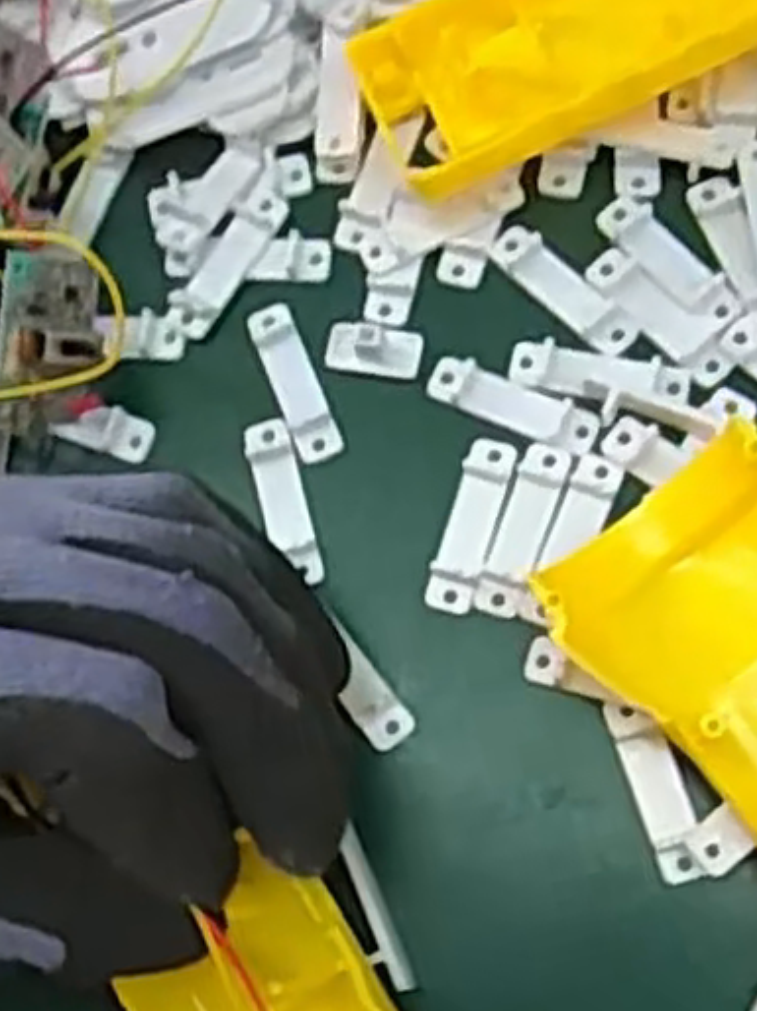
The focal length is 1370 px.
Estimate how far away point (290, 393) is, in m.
0.288
